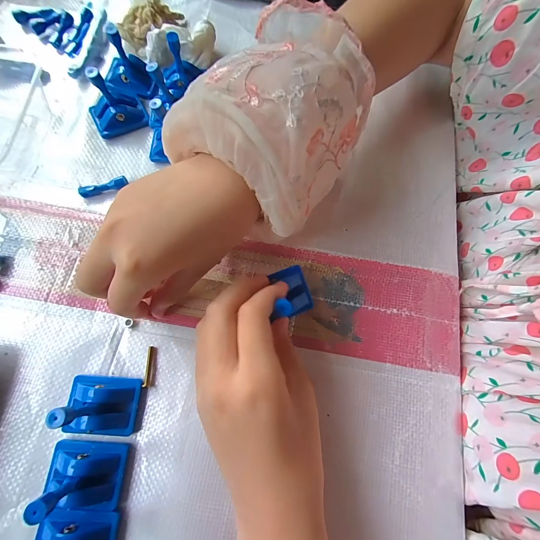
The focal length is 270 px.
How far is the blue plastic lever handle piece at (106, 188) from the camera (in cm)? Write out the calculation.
Edge pixels: (78, 193), (128, 181)
True size ≈ 4.2 cm
Size in pixels = √((128 − 78)² + (193 − 181)²) = 51 px
Depth = focal length × true size / size in pixels = 270 × 4.2 / 51 = 22.2 cm
